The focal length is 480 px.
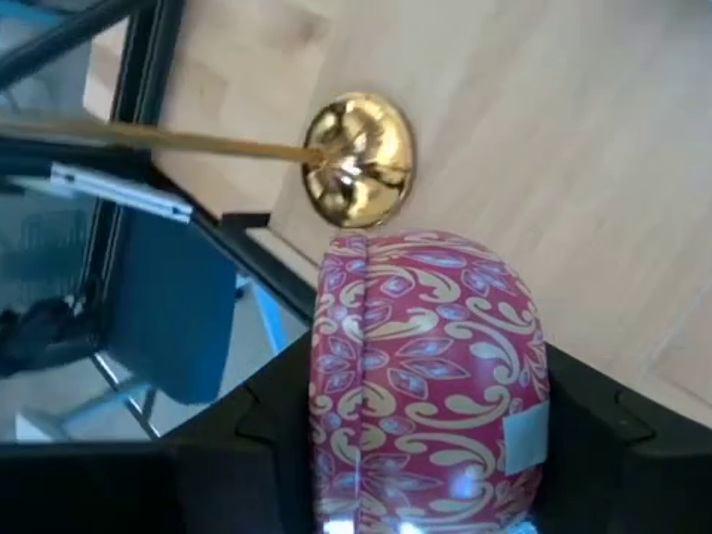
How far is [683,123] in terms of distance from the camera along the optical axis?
0.509 feet

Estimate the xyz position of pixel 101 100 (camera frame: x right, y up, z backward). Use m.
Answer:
(-0.348, 0.229, -0.669)

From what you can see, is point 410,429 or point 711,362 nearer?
point 410,429

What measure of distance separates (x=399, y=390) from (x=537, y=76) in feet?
0.521

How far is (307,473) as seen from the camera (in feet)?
0.250

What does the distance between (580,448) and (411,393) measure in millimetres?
26

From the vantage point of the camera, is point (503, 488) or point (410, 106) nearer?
point (503, 488)

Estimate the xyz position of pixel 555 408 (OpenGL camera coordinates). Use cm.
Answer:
(3.2, -2.2, -7.5)

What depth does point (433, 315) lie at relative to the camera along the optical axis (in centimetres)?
7.5

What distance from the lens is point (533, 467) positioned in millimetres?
74

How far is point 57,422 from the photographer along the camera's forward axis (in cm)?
108.1

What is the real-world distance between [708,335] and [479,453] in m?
0.280

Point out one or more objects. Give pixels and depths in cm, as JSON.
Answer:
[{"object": "low round pink patterned holder", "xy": [429, 373], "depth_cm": 7.1}]

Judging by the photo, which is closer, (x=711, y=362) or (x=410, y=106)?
(x=410, y=106)

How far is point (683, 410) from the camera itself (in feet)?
0.942

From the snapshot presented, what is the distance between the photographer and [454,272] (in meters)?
0.081

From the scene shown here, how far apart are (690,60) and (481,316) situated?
14.0 cm

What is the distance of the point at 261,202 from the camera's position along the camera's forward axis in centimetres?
50.2
